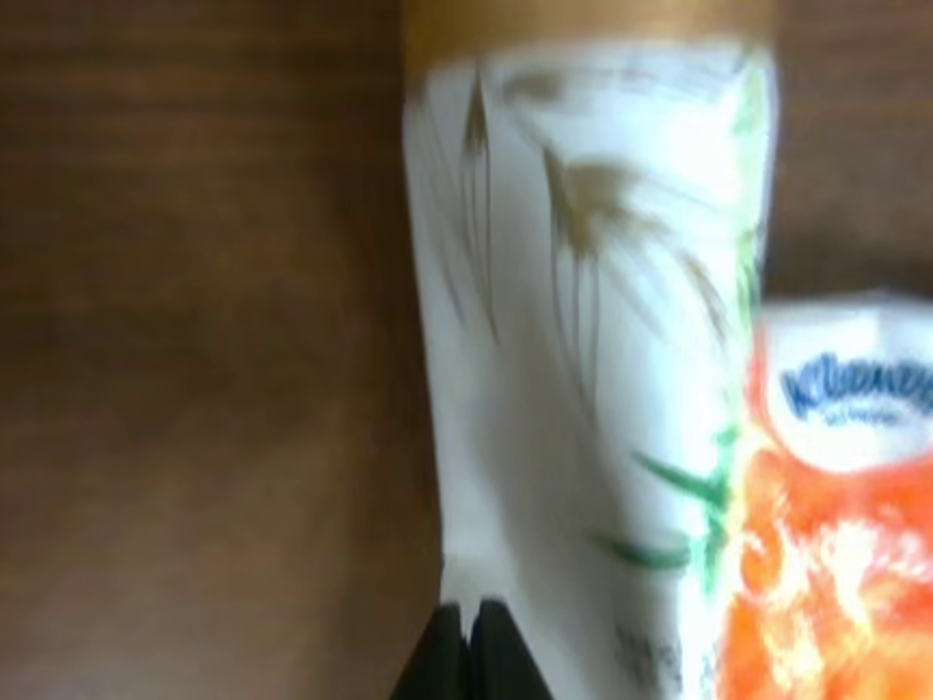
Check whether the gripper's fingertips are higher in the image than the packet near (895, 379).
No.
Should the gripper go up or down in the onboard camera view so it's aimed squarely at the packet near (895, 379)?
Up.
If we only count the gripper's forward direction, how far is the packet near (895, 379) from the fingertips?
Roughly 3.1 cm.
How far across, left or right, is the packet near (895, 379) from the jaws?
Right 6.8 cm.
